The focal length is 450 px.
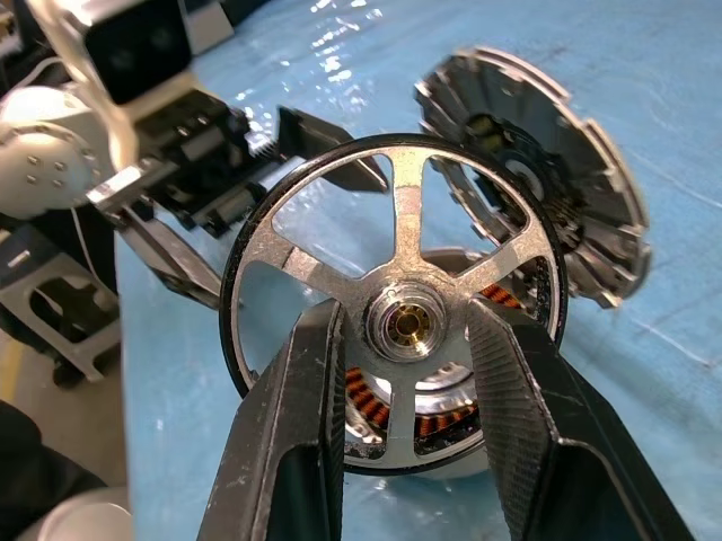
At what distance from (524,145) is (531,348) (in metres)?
0.069

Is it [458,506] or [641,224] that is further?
[458,506]

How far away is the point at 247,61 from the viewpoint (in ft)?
2.004

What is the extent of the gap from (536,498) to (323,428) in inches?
1.30

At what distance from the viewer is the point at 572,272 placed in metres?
0.137

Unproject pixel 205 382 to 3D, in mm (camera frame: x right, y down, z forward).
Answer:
(-82, 61, 243)

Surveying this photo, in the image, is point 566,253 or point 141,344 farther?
point 141,344

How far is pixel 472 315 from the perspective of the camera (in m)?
0.093

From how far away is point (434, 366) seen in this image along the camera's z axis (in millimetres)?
102

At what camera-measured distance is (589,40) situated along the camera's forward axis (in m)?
0.340

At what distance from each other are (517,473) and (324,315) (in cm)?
4.2

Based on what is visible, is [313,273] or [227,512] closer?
[227,512]

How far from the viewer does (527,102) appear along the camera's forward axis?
10.5 centimetres

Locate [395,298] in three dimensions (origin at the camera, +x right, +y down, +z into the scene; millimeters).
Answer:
(9, 6, 98)

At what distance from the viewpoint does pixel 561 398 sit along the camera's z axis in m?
0.065

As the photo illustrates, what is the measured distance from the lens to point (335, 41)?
21.19 inches

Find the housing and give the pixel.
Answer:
(434,423)

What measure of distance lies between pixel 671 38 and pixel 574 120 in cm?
29.5
